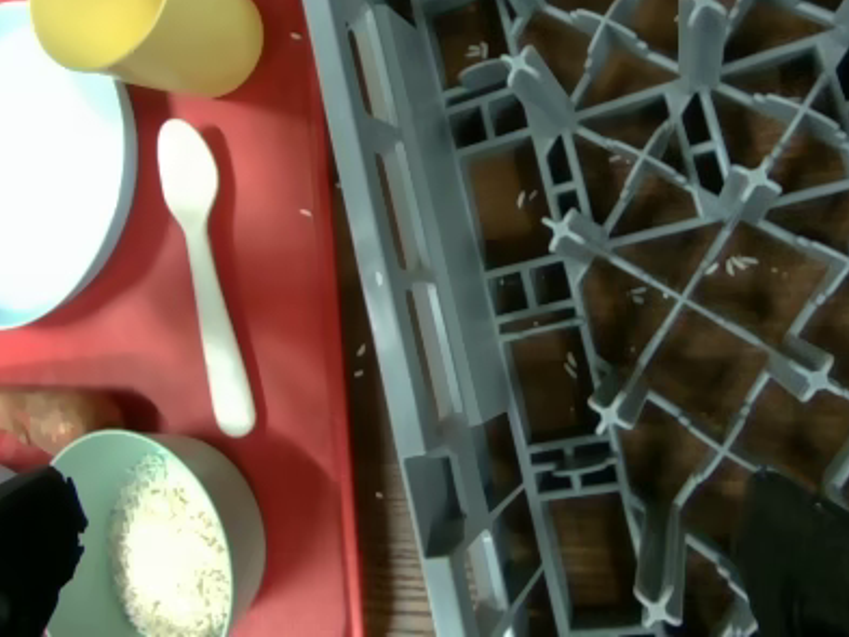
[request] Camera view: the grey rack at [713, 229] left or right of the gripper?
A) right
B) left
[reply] A
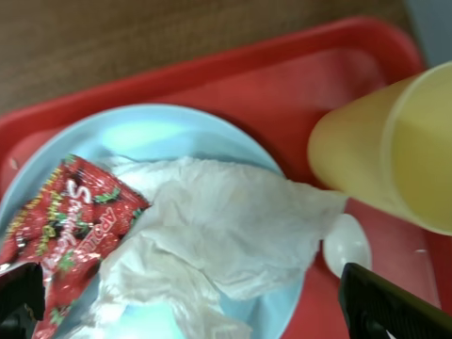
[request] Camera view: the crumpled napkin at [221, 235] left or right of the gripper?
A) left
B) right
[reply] B
